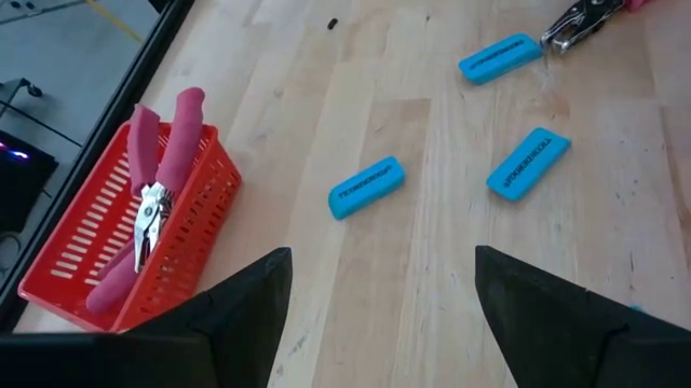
- fingertips nearer the light-blue block near [516, 50] or the tool basket near [94, 230]: The light-blue block.
- measured fingertip distance to the blue eraser near [380, 178]: 5.3 in.
